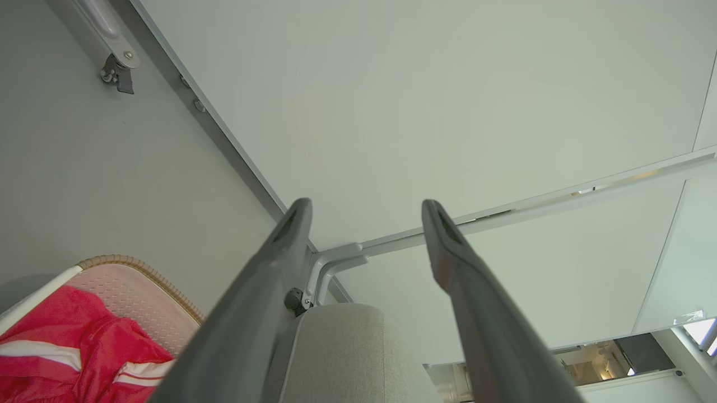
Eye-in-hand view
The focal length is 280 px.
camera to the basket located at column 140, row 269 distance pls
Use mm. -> 349 millimetres.
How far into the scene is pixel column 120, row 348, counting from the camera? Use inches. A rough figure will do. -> The camera is 14 inches from pixel column 120, row 348.
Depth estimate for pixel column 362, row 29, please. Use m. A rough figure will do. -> 0.55 metres.
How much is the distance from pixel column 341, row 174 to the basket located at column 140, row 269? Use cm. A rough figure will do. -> Roughly 50 centimetres in a straight line.
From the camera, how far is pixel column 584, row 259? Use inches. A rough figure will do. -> It's about 37 inches away.
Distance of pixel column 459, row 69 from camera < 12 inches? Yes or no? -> No
